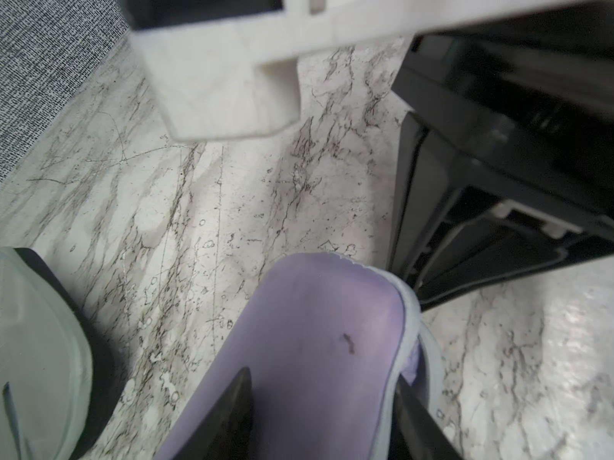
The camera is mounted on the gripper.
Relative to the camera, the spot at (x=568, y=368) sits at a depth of 94 millimeters.
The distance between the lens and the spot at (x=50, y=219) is 267 millimeters.
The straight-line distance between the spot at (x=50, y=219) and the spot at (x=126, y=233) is 125 millimeters.
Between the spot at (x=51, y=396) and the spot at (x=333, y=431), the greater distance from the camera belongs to the spot at (x=51, y=396).
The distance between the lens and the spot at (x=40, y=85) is 442 millimeters.
